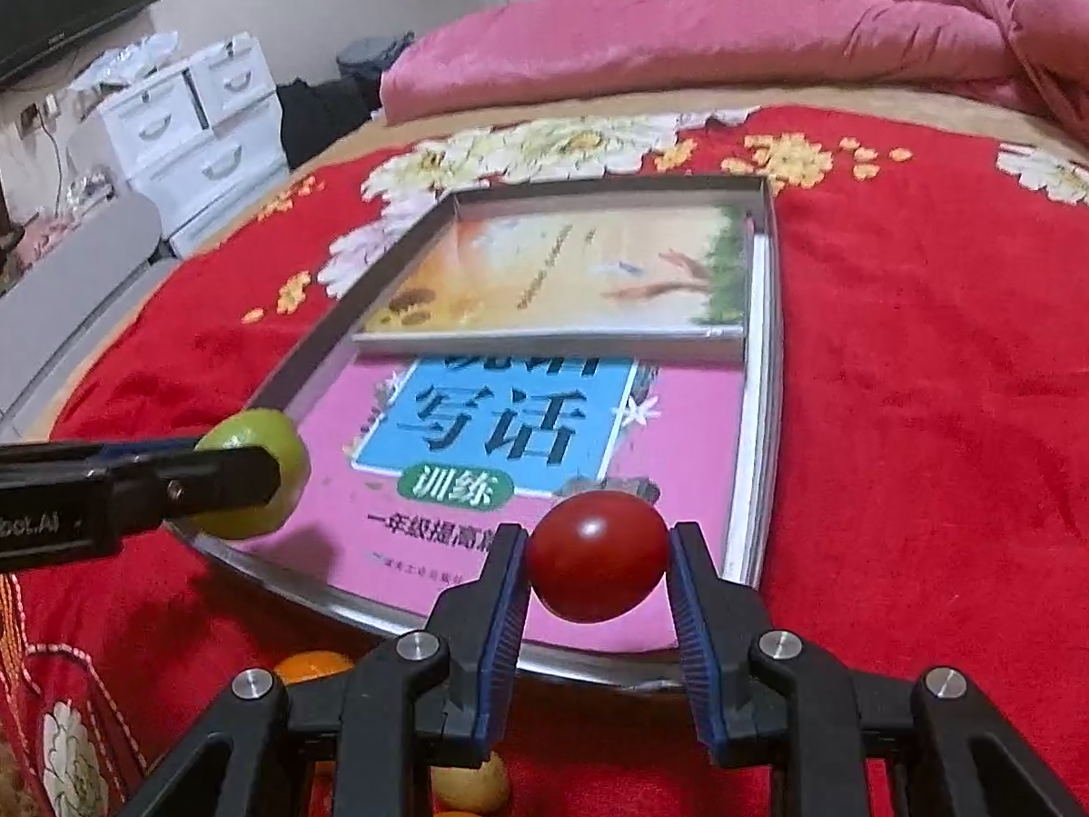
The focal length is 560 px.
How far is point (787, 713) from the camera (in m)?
0.063
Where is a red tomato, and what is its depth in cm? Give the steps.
Pixel: (599, 548)
Edges: (538, 594), (658, 514)
Size in pixels = √((658 - 538)² + (594 - 514)²) = 144 px
Actual size ≈ 2.9 cm
Distance from the camera = focal length · actual size / size in pixels = 560 · 2.9 / 144 = 11.3 cm
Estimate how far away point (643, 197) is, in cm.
34.5
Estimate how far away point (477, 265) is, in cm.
32.5
